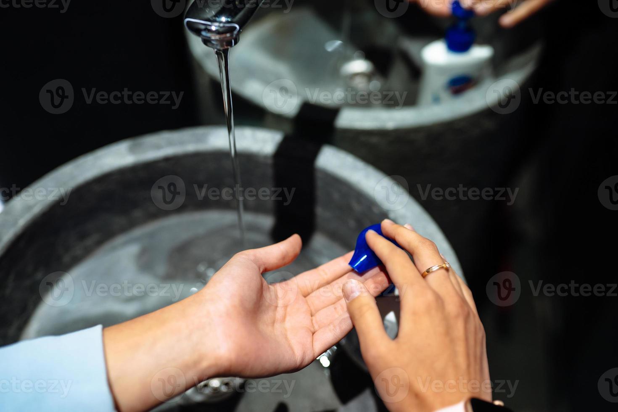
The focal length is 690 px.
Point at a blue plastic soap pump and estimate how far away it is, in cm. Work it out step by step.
Location: (365, 252)
Endpoints: (357, 272), (378, 223)
Span in pixels = sqrt((378 - 357)^2 + (272 - 223)^2) = 53 px
Physical span: about 4.8 cm
Depth = focal length * physical span / span in pixels = 690 * 4.8 / 53 = 62.5 cm
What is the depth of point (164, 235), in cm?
76.9
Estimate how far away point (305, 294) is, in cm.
65.0
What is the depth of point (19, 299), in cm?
66.8
